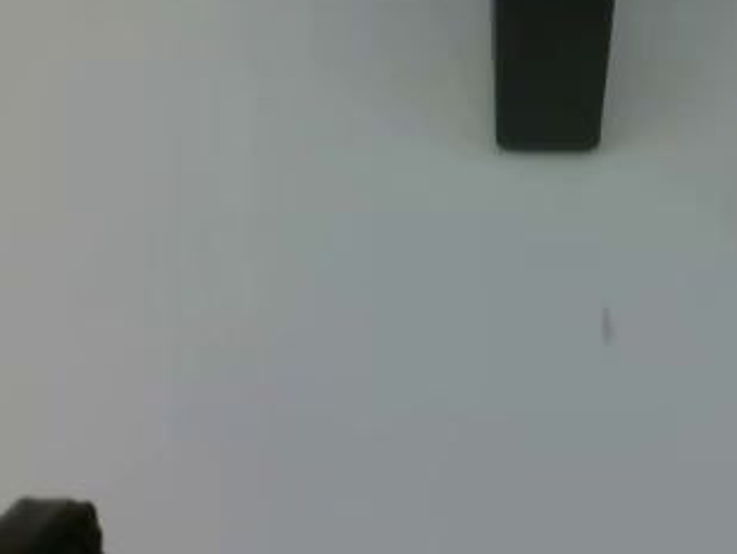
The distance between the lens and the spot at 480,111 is 18 inches.
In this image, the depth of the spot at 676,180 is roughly 17 inches.
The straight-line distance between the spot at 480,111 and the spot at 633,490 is 5 inches.
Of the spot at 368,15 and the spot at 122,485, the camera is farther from the spot at 368,15.
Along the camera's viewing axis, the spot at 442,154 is 18 inches out.
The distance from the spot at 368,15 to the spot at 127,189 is 4 inches.
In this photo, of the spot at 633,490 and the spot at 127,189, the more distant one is the spot at 127,189.
